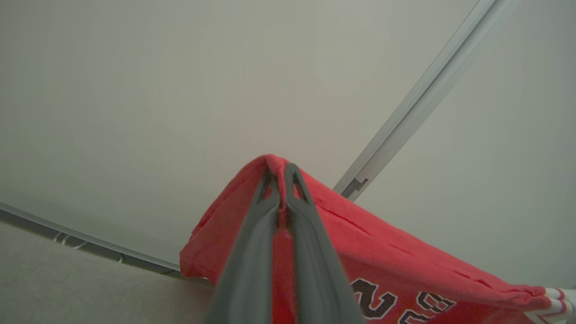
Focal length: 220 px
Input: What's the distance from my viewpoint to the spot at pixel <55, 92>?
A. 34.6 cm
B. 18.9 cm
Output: A
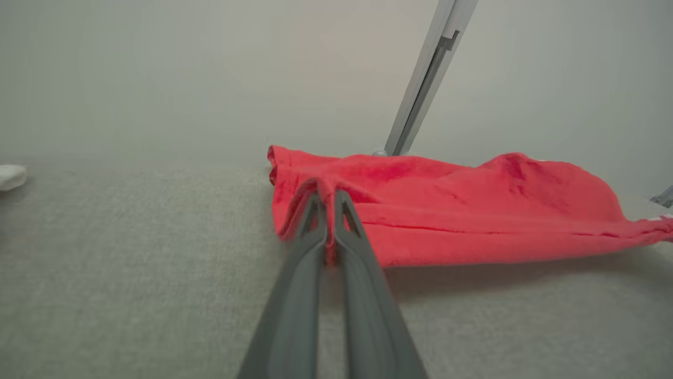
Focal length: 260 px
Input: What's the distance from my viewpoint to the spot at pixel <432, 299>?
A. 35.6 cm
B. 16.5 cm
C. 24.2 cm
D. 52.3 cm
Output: B
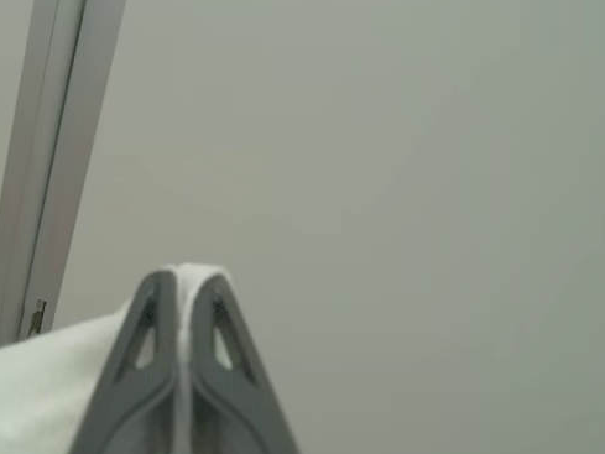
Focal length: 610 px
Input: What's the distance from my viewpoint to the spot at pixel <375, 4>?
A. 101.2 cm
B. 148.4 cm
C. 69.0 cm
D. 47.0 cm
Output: D
